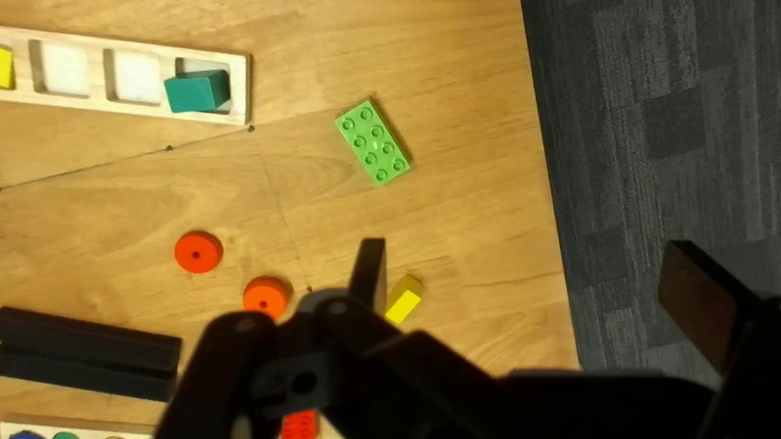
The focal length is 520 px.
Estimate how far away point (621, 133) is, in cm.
126.4
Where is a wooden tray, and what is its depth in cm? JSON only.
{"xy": [97, 76], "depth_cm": 38.3}
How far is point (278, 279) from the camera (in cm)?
46.3
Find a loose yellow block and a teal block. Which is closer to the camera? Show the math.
Loose yellow block: at (405, 300), depth ≈ 44.5 cm
Teal block: at (195, 93), depth ≈ 36.6 cm
Compare the depths: 36.6 < 44.5
Closer: teal block
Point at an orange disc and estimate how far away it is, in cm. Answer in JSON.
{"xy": [265, 293], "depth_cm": 44.2}
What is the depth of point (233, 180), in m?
0.430
